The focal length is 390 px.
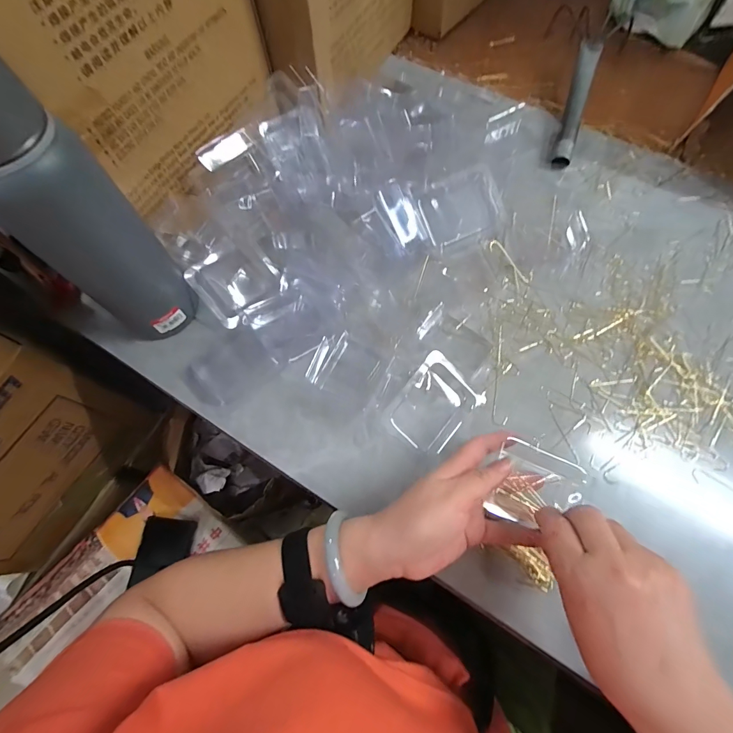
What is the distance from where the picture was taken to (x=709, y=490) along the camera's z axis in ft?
1.209

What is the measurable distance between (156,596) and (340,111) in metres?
0.601

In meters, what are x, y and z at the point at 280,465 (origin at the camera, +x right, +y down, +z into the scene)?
(-0.085, 0.098, 0.389)

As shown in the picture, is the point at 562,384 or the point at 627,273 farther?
the point at 627,273

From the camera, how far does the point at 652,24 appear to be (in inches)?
24.78

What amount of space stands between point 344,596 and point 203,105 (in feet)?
1.677

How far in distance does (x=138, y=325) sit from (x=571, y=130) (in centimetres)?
58.0

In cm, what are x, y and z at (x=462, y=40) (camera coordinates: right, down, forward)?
(16.1, -54.7, 65.6)

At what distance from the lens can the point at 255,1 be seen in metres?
0.441

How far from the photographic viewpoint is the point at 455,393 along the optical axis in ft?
1.320

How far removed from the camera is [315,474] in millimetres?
381

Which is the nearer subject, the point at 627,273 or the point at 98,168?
the point at 98,168

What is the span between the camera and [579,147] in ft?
1.727

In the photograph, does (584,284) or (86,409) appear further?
(86,409)

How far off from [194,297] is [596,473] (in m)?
0.448

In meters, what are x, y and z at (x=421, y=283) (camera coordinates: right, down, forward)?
(0.062, -0.095, 0.448)

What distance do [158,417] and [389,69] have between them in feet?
2.342

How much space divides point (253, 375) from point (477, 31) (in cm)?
69.7

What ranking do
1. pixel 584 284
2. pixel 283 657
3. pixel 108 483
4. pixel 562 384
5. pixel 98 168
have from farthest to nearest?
pixel 108 483 > pixel 584 284 > pixel 562 384 > pixel 98 168 > pixel 283 657

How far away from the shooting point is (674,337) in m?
0.426

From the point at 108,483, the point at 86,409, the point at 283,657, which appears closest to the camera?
the point at 283,657

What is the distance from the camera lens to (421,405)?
0.400 m

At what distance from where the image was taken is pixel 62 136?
263mm
